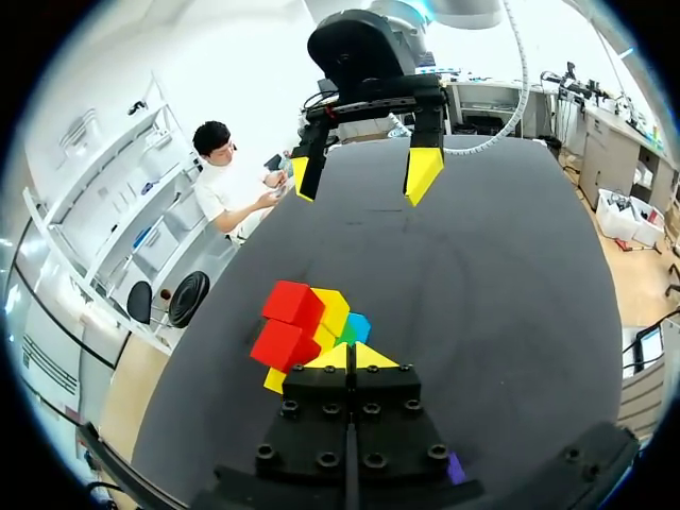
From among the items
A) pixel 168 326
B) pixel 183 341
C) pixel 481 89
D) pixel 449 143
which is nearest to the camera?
pixel 183 341

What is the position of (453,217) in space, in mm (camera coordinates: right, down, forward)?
(158, -66, 315)

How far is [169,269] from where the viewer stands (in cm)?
106.0

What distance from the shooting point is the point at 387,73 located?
0.459 feet

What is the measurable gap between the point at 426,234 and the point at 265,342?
0.855 feet

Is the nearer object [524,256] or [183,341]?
[524,256]

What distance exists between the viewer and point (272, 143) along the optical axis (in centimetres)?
213.2

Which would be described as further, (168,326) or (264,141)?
(264,141)

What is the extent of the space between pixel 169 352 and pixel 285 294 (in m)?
1.633

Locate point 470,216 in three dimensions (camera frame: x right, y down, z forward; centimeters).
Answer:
(18.4, -6.8, 30.5)

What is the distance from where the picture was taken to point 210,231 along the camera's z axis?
1.758 m

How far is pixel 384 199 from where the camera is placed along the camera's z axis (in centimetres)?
40.2

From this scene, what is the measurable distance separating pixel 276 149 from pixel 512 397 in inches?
104.33

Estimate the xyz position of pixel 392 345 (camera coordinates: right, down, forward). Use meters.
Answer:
(0.044, 0.090, 0.221)

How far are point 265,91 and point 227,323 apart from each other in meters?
2.644

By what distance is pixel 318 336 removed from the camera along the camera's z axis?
0.159 m

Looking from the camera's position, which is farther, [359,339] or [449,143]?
[449,143]

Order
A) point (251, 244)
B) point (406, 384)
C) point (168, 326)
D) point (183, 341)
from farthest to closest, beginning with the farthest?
point (168, 326) → point (251, 244) → point (183, 341) → point (406, 384)

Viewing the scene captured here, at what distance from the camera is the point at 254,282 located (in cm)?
36.5

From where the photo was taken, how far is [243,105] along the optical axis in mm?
1701

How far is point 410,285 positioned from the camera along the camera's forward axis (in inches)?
10.38

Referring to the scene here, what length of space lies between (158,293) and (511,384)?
62.85 inches

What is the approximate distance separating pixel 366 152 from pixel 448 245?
17.09 inches
